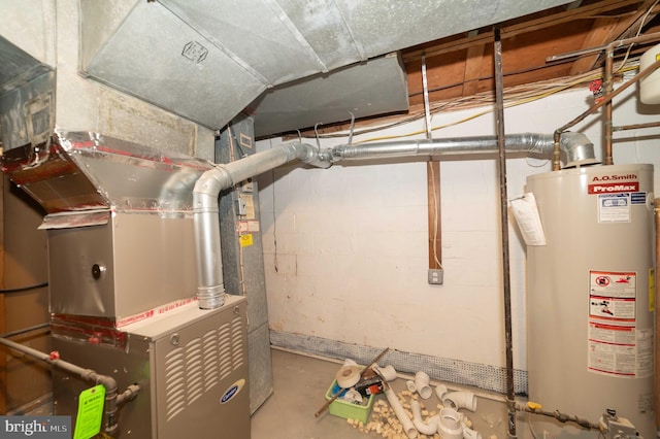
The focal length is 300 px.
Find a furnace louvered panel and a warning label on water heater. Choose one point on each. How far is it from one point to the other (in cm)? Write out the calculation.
Furnace louvered panel: pixel (202, 364), depth ≈ 113.0 cm
Warning label on water heater: pixel (616, 327), depth ≈ 112.4 cm
Gap in the image plane ≈ 156.2 cm
Depth gap = 113.0 - 112.4 = 0.6 cm
Distance = √(gap in the image plane² + depth gap²) = √(156.2² + 0.6²) = 156.2 cm
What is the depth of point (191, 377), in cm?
108.7
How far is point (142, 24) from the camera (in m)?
0.963
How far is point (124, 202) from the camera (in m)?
1.111
